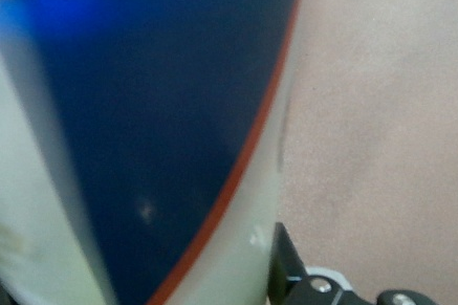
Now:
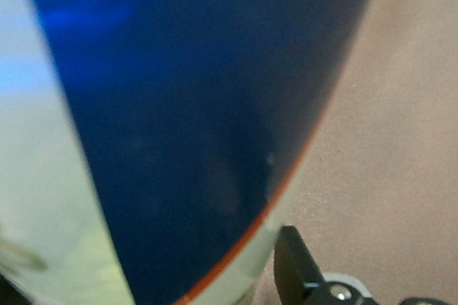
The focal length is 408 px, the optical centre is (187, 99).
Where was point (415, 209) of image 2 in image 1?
[432, 254]
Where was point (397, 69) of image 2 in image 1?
[409, 109]
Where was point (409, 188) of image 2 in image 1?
[425, 232]
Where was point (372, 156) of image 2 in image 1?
[387, 199]
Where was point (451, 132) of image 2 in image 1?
out of view
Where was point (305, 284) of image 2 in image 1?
on the gripper
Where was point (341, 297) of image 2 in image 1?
on the gripper
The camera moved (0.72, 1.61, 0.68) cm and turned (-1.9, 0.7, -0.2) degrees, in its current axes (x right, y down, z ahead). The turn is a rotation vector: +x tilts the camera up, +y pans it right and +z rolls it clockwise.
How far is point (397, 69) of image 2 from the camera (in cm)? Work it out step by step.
Same point in image 1: (409, 109)
Lens distortion: small
Corrected for the turn = (409, 109) rotated by (1.9, -0.7, 0.2) degrees = (403, 96)
Parallax in y = 96 - 69 = 27 px
Pixels from centre = 96 - 99 = -3 px
Depth = (focal length * move down - pixels from centre * move ahead) / parallax = (408 * 1.61 - (-3) * 0.68) / 27 = (656.88 - (-2.04)) / 27 = 658.92 / 27 = 24.4 cm
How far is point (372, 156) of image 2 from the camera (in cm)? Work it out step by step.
Same point in image 1: (387, 199)
Lens distortion: small
Corrected for the turn = (387, 199) rotated by (1.9, -0.7, 0.2) degrees = (379, 185)
Parallax in y = 185 - 156 = 29 px
Pixels from centre = 185 - 99 = 86 px
Depth = (focal length * move down - pixels from centre * move ahead) / parallax = (408 * 1.61 - 86 * 0.68) / 29 = (656.88 - 58.48) / 29 = 598.4 / 29 = 20.6 cm
